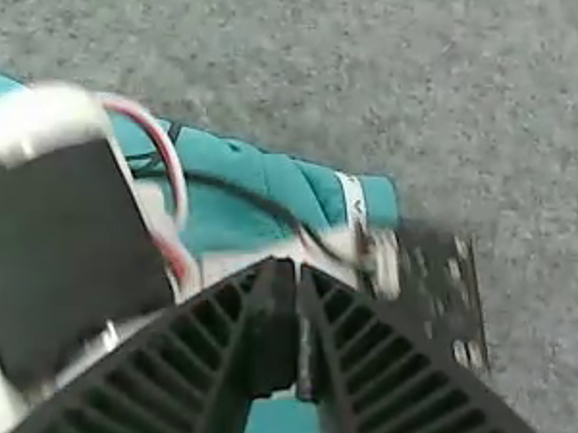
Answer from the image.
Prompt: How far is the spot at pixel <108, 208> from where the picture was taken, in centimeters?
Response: ~14.8 cm.

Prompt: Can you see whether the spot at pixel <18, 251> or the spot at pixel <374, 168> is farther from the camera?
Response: The spot at pixel <374, 168>.

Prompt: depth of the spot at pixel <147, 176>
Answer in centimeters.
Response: ~34.1 cm.

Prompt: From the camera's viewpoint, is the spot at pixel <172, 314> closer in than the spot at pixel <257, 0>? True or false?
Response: True.

